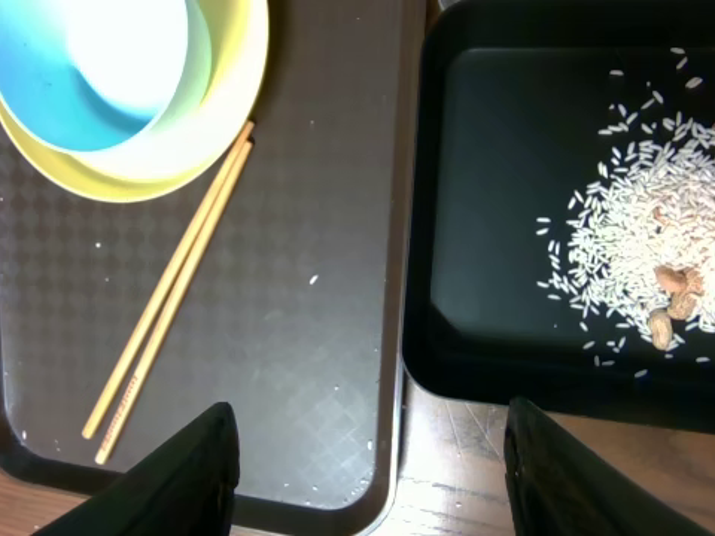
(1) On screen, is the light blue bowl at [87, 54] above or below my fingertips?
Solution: above
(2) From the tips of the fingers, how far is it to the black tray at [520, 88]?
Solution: 21.4 centimeters
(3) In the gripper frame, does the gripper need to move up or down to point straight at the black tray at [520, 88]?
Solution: up
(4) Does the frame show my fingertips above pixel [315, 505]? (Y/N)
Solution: Y
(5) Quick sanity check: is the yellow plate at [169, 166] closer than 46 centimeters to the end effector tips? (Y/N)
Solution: Y
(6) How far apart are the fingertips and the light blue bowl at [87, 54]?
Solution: 30.6 centimeters
